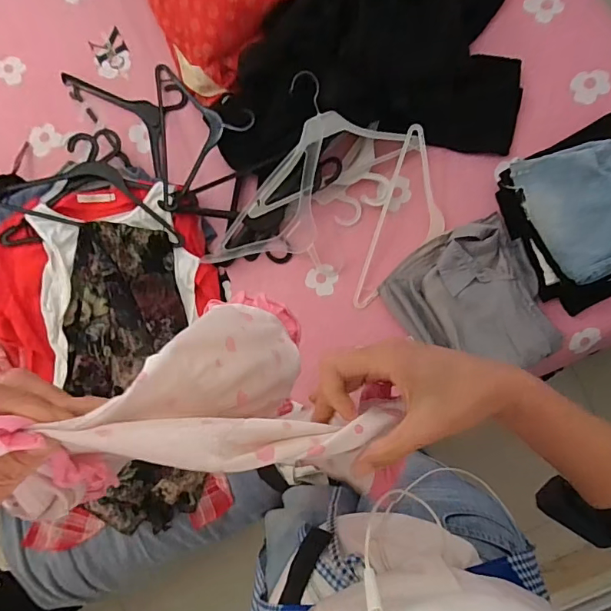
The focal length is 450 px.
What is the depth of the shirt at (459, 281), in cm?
90.4
